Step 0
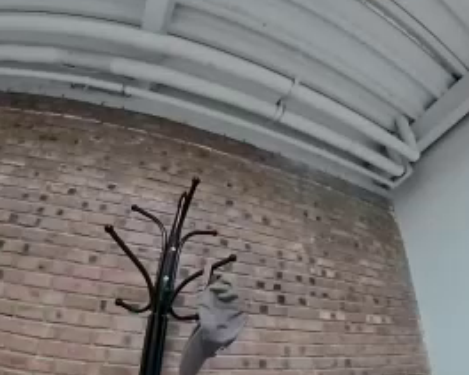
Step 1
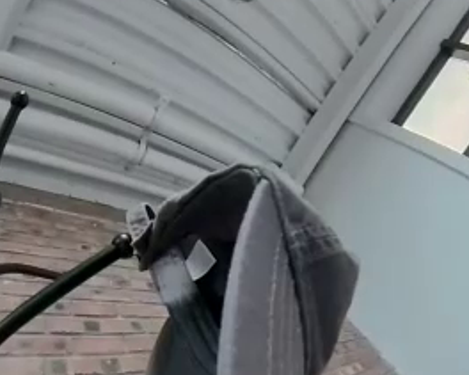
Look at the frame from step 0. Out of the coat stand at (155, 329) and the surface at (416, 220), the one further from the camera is the surface at (416, 220).
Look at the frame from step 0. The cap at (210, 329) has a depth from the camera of 0.54 meters.
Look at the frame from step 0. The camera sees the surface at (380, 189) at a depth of 2.01 meters.
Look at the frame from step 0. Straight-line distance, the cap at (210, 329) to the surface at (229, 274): 0.60 meters.
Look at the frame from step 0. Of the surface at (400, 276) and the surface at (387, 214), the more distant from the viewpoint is the surface at (387, 214).
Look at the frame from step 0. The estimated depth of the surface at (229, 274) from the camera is 1.13 meters.
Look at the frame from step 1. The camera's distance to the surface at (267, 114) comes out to 1.90 meters.
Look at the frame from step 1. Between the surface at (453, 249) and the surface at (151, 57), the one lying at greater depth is the surface at (151, 57).
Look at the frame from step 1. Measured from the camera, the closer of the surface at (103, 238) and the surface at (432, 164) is the surface at (103, 238).
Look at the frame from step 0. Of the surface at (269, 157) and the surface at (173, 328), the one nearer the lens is the surface at (173, 328).
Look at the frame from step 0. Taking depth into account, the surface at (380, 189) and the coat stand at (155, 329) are 2.00 meters apart.
